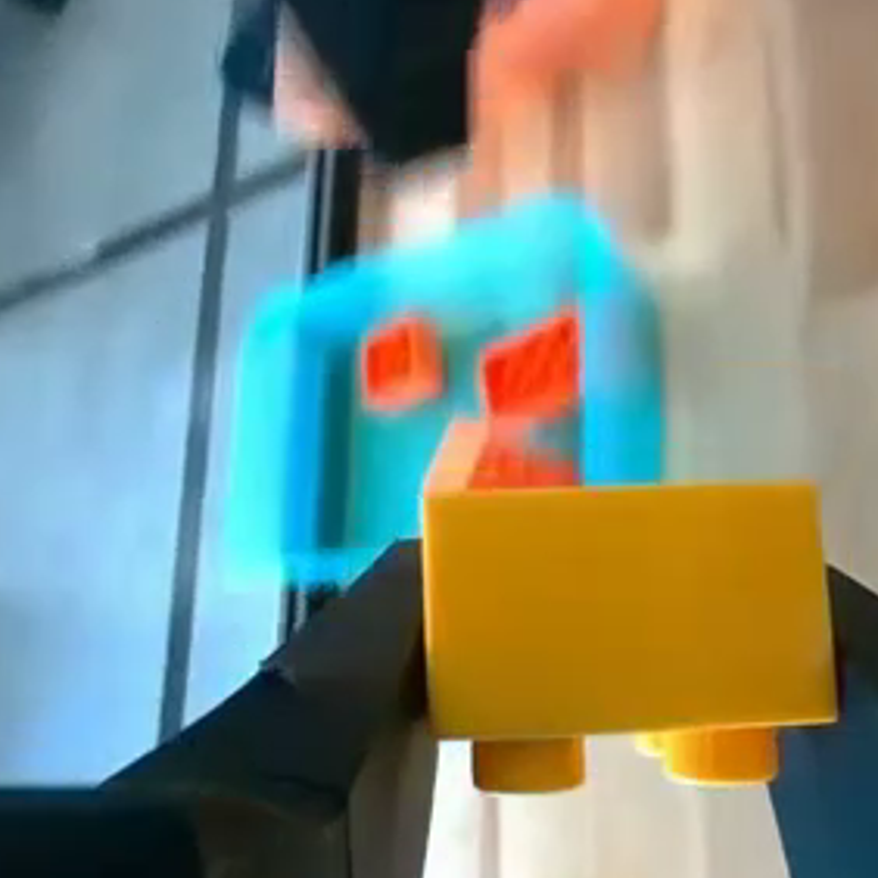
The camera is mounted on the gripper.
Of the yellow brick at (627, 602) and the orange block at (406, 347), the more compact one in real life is the yellow brick.
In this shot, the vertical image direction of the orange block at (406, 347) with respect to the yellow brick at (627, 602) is up.
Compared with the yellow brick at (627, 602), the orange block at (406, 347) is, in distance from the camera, farther.
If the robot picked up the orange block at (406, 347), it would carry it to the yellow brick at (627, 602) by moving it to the right in the frame.
